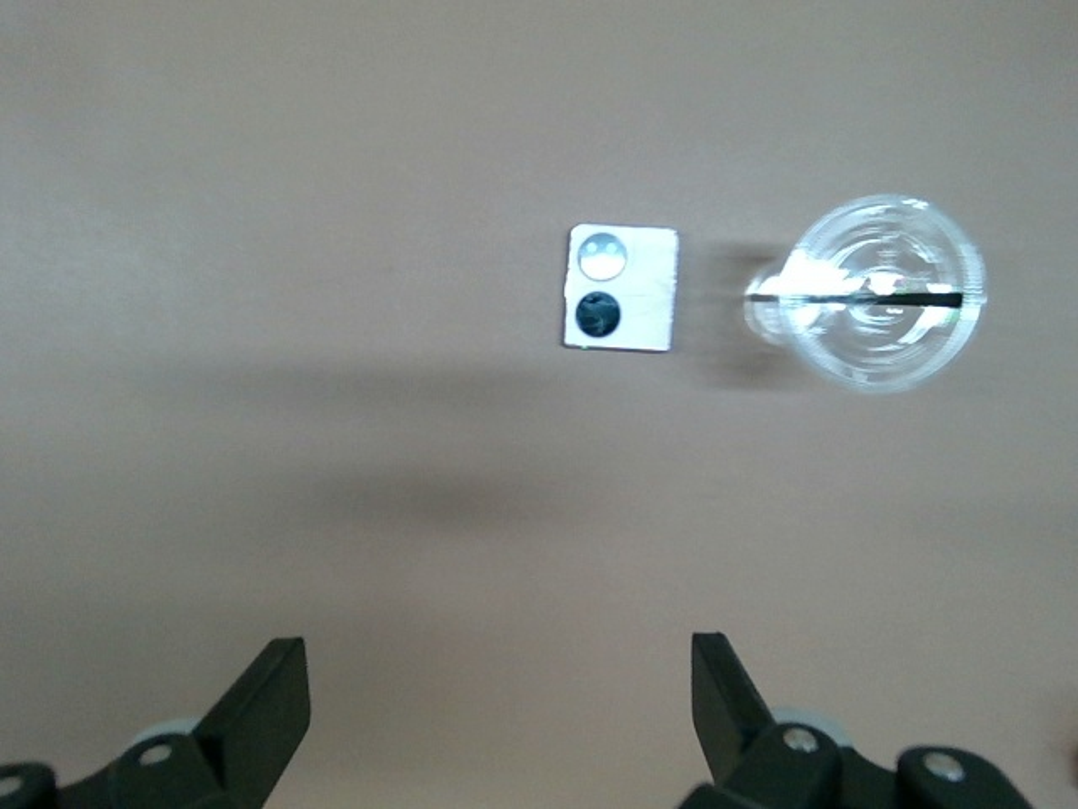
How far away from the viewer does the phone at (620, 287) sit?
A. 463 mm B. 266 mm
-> A. 463 mm
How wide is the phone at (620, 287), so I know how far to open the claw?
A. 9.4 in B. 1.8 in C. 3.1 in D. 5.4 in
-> C. 3.1 in
